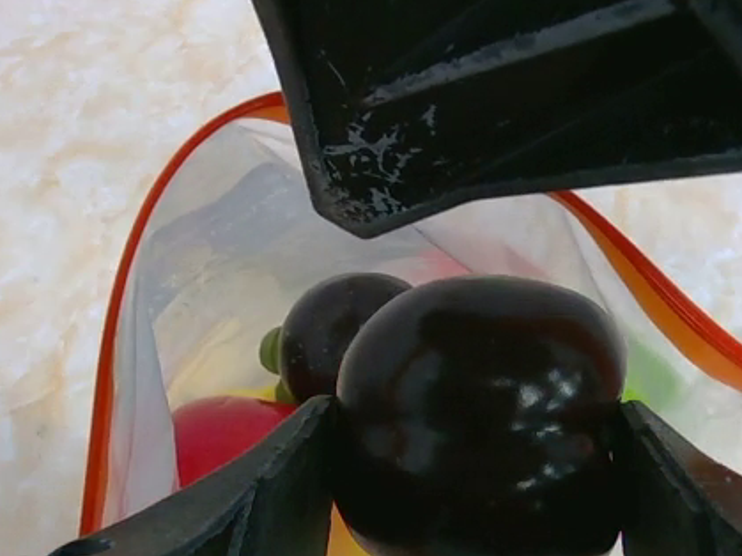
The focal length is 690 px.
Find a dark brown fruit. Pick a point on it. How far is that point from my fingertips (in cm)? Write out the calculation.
Where the fingertips would meet: pixel (479, 419), depth ≈ 14.9 cm
Dark brown fruit: pixel (475, 480), depth ≈ 11.5 cm
Forward = object depth - fingertip depth = 11.5 - 14.9 = -3.4 cm
Right of the fingertips ≈ -0.1 cm
Down from the fingertips ≈ 0.6 cm
Total distance = sqrt(forward^2 + right^2 + down^2) = sqrt((-3.4)^2 + (-0.1)^2 + 0.6^2) = 3.5 cm
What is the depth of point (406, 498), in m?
0.118
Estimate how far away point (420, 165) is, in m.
0.100
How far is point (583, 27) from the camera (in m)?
0.069
